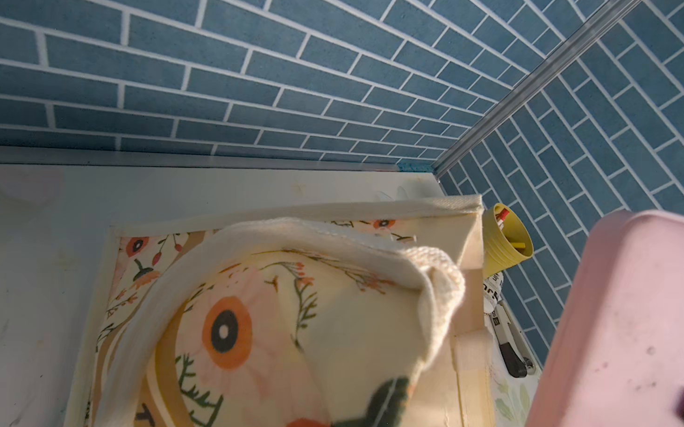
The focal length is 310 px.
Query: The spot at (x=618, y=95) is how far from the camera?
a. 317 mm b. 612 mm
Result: b
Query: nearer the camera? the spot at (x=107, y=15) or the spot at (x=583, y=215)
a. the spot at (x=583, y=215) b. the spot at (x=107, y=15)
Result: b
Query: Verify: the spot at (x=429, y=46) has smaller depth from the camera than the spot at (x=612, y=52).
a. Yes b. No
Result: a
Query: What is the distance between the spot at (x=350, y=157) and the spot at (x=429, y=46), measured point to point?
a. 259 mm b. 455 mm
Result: a
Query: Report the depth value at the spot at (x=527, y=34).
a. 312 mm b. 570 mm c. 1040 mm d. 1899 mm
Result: b
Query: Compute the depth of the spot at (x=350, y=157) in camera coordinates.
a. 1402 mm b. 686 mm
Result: b
